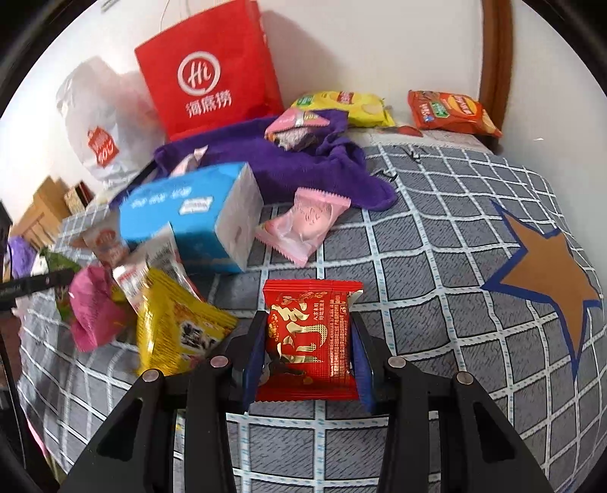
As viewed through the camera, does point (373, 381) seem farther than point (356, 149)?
No

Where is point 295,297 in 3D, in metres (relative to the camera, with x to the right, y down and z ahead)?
(-0.006, 0.019, 0.112)

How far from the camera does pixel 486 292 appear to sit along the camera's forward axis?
13.2 centimetres

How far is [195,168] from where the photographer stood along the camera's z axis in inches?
12.45

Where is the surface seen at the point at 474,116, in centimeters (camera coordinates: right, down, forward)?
(32.4, -27.8, 30.7)

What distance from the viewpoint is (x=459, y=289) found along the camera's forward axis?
0.138 metres

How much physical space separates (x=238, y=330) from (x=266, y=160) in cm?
22.9

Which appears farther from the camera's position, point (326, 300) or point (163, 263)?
point (163, 263)

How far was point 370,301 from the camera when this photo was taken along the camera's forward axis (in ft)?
0.496

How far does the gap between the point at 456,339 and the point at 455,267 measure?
0.191 feet

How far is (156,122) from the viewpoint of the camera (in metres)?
0.356

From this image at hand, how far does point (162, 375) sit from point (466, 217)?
251 mm

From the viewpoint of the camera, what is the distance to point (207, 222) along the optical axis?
0.469 ft

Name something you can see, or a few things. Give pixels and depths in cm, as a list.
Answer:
- red snack packet (309, 341): 9.9 cm

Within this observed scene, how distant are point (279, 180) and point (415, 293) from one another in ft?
0.501

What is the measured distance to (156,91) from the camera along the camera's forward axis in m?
0.283

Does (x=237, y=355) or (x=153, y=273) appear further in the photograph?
(x=153, y=273)

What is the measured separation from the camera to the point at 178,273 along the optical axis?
0.480 ft
